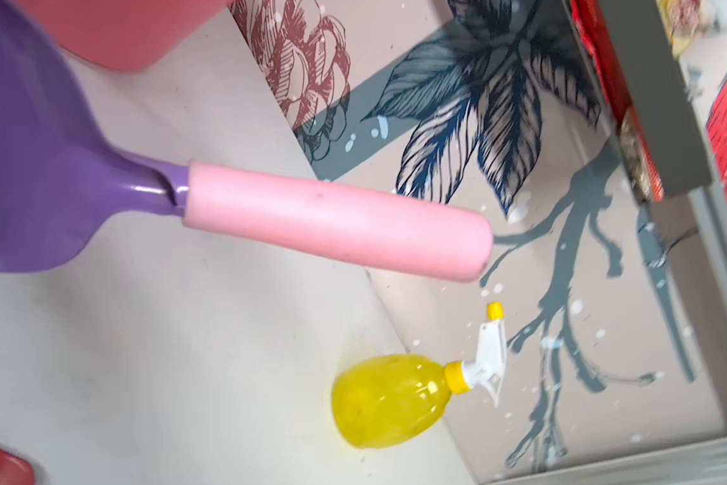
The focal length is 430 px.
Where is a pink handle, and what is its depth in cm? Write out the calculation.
Position in the image: (374, 229)
Edges: (188, 193), (490, 251)
Apparent span = √((490 − 188)² + (251 − 193)²) = 308 px
Actual span ≈ 9.3 cm
Depth = focal length × actual span ÷ apparent span = 430 × 9.3 ÷ 308 = 13.0 cm
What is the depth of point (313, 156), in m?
0.650
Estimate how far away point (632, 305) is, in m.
0.608
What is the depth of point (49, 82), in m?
0.089
